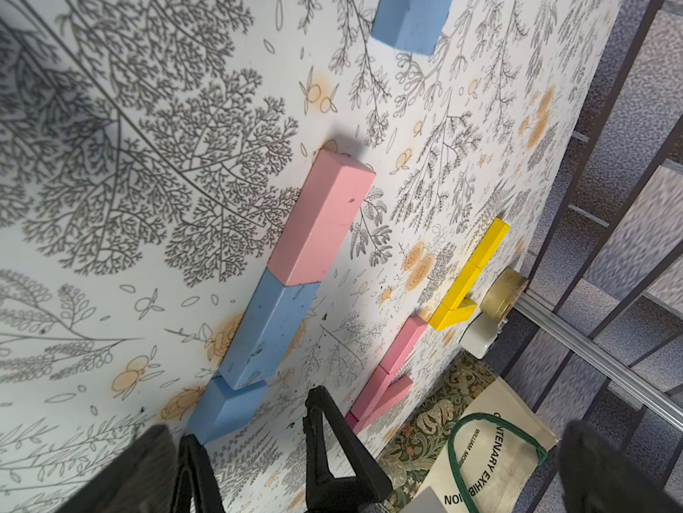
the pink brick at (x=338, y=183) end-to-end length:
61 mm
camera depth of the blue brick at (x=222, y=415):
196 mm
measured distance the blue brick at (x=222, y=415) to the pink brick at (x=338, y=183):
124 mm
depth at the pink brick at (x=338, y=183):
170 mm
